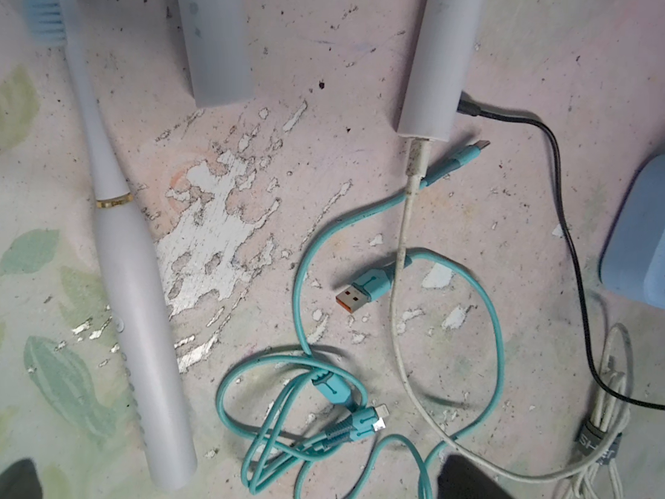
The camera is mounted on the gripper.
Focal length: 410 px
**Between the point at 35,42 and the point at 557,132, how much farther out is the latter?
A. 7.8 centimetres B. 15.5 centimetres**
B.

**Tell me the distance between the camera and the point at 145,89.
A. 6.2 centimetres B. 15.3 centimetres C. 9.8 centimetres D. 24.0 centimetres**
B.

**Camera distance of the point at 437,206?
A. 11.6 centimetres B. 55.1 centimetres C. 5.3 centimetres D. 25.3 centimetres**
D.

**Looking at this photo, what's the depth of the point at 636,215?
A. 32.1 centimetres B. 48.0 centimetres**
A.

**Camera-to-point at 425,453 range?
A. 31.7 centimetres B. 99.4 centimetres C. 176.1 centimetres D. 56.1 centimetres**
A.

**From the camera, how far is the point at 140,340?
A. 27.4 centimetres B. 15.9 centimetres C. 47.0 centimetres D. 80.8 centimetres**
B.

